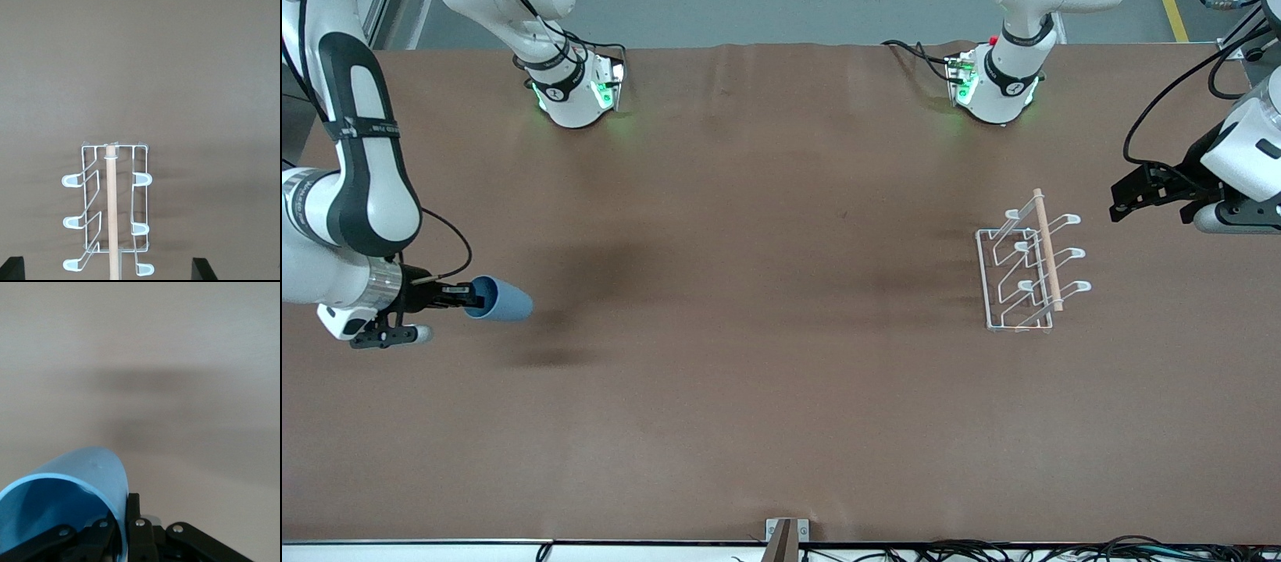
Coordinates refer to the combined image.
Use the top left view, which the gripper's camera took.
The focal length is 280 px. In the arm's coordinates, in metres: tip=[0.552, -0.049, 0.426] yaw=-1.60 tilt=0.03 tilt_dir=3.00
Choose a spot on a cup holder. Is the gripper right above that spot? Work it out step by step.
Cup holder: at (109, 216)
Going straight down, the gripper lands at: (121, 174)
Gap right in the image ≈ -0.017 m
Gap up in the image ≈ -0.039 m
Image right, in the arm's axes = (cos(yaw), sin(yaw)) = (cos(-1.60), sin(-1.60)) = (-0.029, -1.000)
Image up, in the arm's axes = (-sin(yaw), cos(yaw)) = (1.000, -0.029)
Move = gap right · image right + gap up · image up = -0.017 · (-0.029, -1.000) + (-0.039) · (1.000, -0.029) = (-0.039, 0.018) m
Target = tip + move = (0.552, -0.049) + (-0.039, 0.018) = (0.513, -0.031) m
Distance to move = √((-0.039)² + 0.018²) = 0.043 m
Lined up (within 0.02 m)? 0.043 ≥ 0.02, so no
